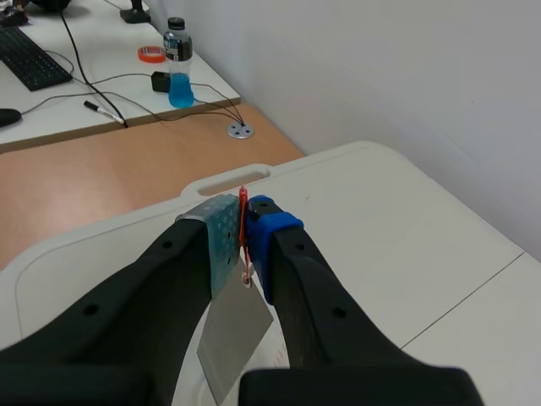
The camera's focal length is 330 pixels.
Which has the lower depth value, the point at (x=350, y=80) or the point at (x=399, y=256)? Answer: It's the point at (x=399, y=256).
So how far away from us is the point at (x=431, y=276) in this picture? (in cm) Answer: Roughly 37.6 centimeters from the viewpoint.
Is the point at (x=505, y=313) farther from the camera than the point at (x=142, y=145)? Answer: No.
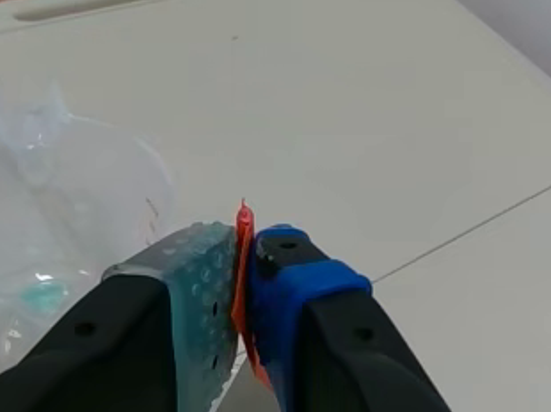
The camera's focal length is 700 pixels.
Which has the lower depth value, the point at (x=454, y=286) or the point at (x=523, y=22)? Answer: It's the point at (x=454, y=286).
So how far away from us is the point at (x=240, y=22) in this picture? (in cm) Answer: Roughly 48.7 centimeters from the viewpoint.
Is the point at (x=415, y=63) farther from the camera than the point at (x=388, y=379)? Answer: Yes.
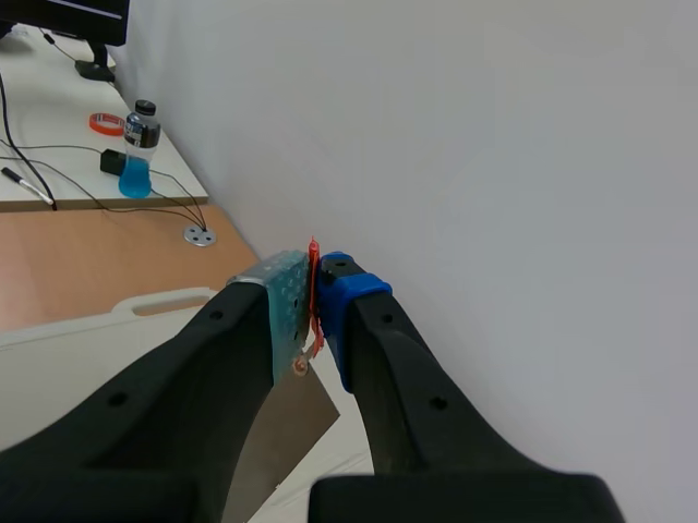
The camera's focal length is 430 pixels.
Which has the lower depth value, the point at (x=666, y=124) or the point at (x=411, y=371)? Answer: It's the point at (x=411, y=371).
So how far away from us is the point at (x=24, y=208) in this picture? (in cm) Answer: Roughly 84.9 centimeters from the viewpoint.
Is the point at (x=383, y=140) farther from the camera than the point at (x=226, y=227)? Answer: No.
